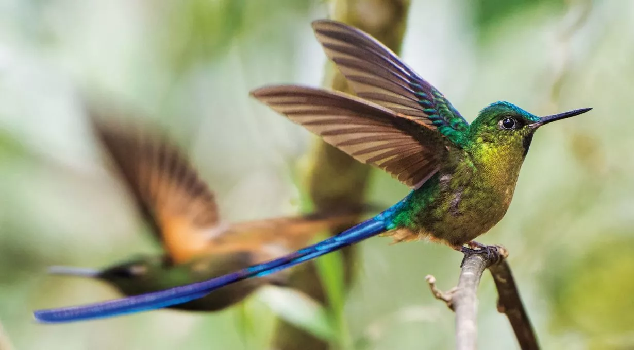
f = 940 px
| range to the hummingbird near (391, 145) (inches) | 9.0 |
